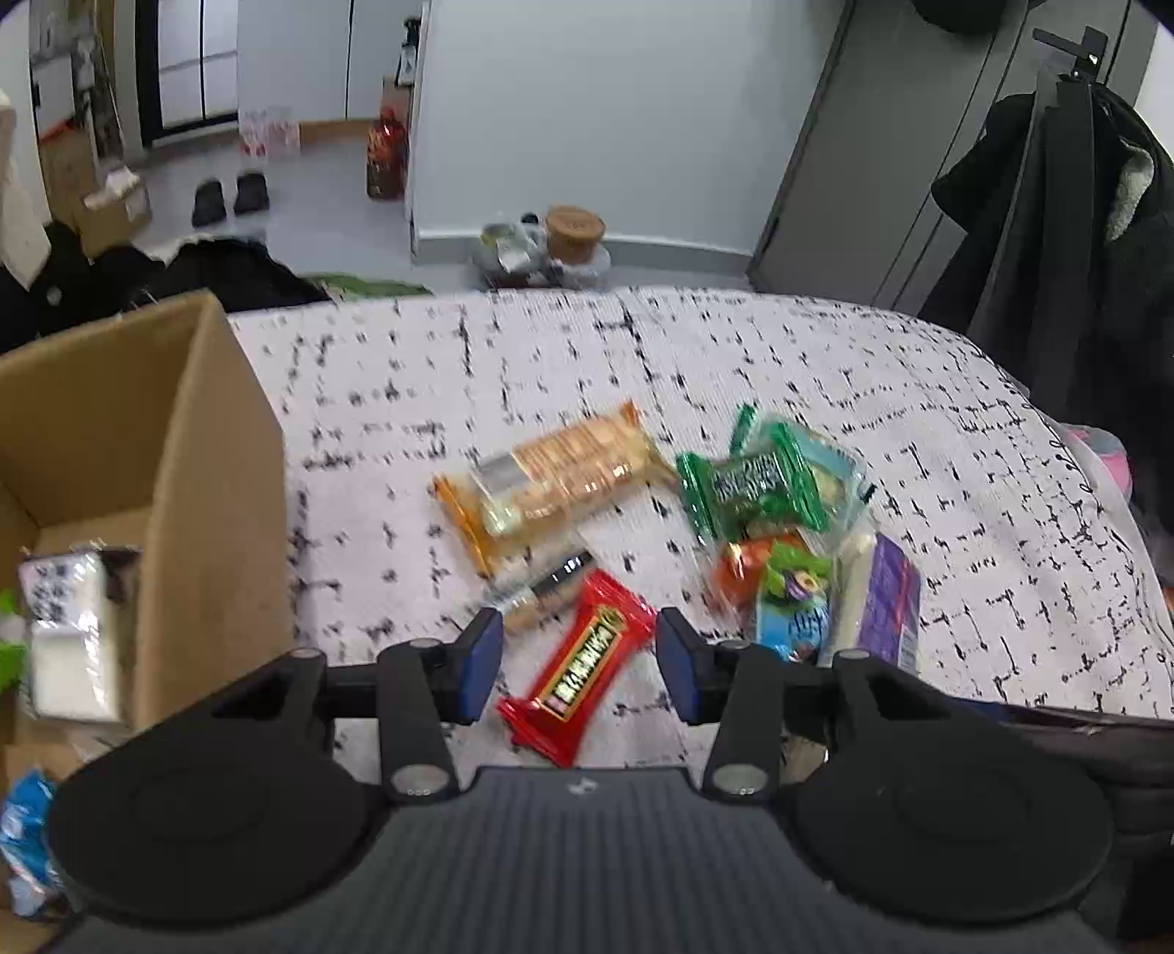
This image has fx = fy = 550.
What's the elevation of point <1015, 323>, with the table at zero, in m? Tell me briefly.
It's 0.039 meters up.
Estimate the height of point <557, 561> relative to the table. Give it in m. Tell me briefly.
It's 0.015 meters up.
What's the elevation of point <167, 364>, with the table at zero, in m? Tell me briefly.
It's 0.082 meters up.
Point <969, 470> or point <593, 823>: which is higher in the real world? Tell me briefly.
It's point <593, 823>.
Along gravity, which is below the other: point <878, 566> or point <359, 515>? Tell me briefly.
It's point <359, 515>.
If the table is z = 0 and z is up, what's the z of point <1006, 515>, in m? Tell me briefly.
It's 0.018 meters up.
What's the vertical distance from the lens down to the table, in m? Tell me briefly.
The camera is at 0.193 meters.
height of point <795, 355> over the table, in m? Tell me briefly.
Its height is 0.000 meters.
